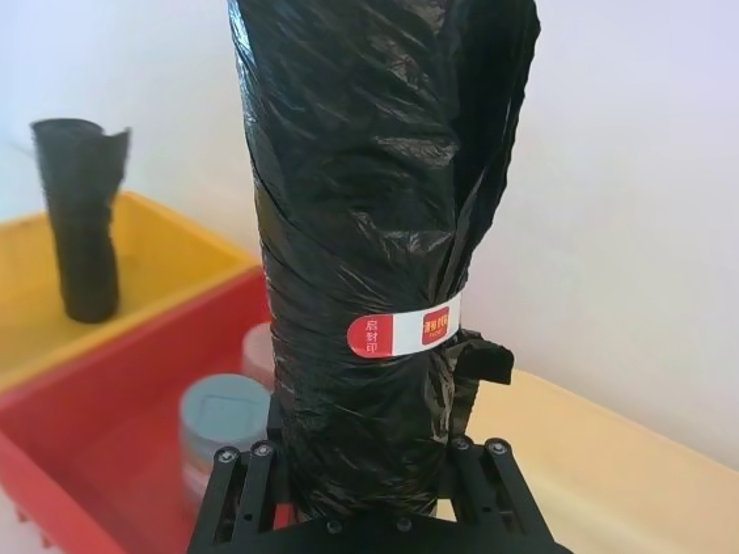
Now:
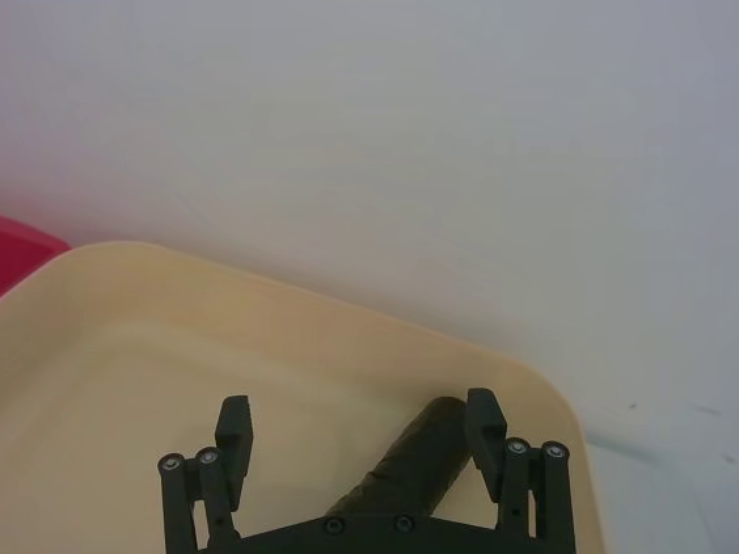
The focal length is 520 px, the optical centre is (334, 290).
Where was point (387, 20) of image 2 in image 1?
out of view
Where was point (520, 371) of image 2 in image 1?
out of view
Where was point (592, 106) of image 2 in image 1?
out of view
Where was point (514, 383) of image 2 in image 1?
out of view
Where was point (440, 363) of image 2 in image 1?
out of view
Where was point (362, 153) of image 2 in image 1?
out of view
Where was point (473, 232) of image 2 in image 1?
out of view
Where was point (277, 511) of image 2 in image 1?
out of view
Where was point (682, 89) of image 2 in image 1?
out of view
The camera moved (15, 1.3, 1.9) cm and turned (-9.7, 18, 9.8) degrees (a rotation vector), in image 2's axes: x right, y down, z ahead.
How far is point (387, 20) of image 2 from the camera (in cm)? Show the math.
Same point in image 1: out of view, so can't triangulate
Depth by eye ≈ 28.2 cm
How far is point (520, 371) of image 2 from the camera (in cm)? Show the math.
Same point in image 1: out of view, so can't triangulate
Depth by eye ≈ 35.2 cm
